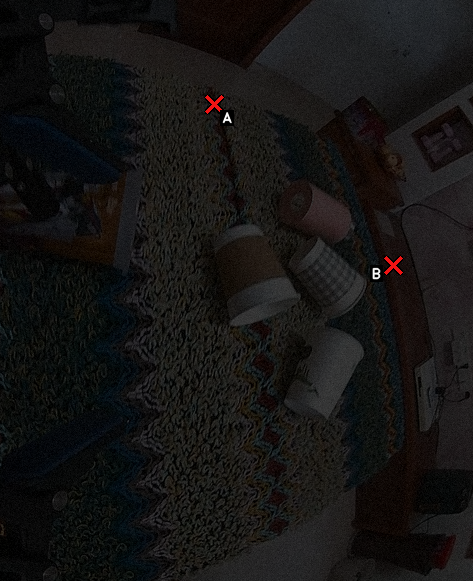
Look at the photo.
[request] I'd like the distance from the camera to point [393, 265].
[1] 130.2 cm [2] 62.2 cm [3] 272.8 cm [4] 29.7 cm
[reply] 1
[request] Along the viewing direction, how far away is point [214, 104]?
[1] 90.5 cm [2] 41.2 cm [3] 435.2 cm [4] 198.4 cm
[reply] 2
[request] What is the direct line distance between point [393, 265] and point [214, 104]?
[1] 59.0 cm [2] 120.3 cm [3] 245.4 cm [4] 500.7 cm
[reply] 2
